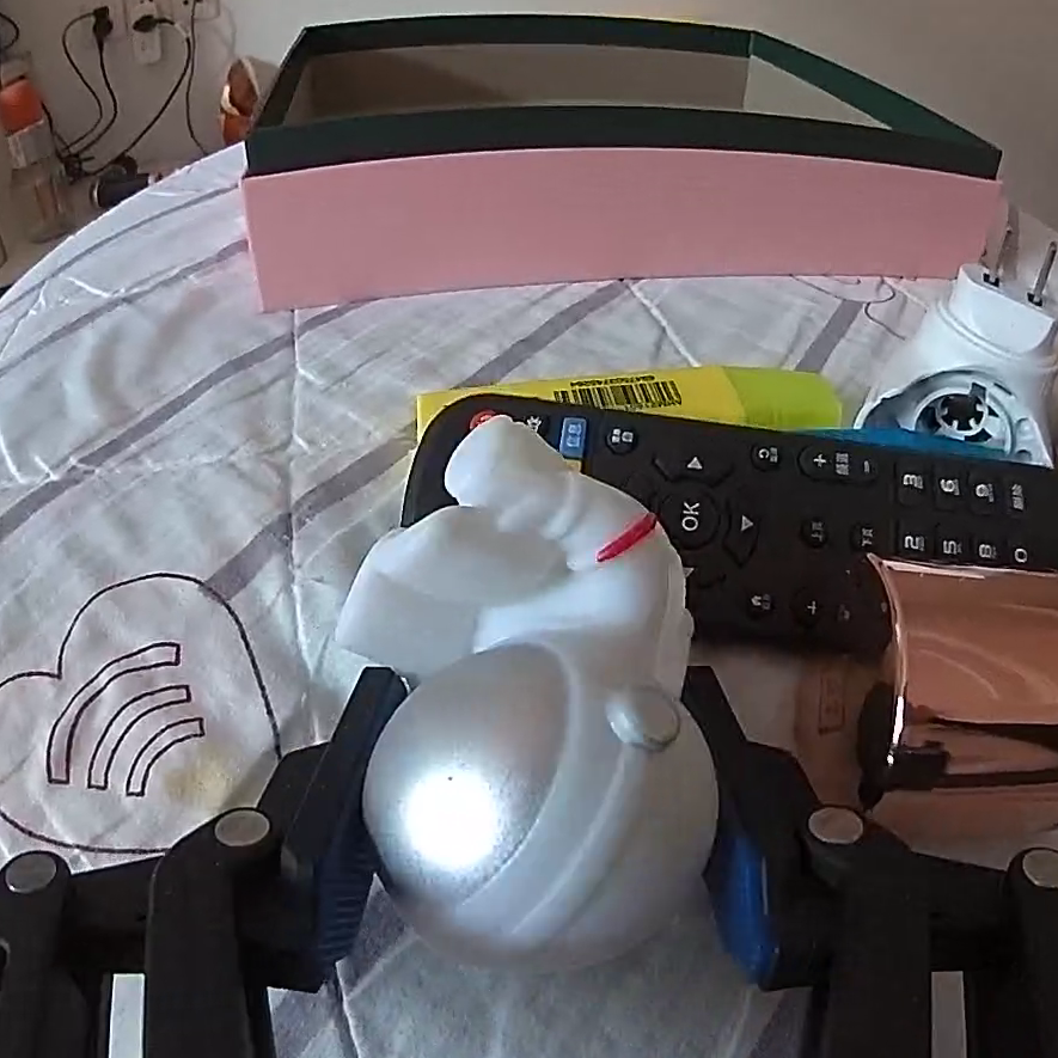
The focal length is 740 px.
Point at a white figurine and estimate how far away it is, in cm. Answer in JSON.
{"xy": [537, 796], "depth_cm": 6.8}
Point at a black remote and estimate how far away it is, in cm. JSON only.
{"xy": [770, 521], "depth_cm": 13.4}
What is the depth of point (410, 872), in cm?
7.2
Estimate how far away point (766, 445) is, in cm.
13.9
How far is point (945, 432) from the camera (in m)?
0.159
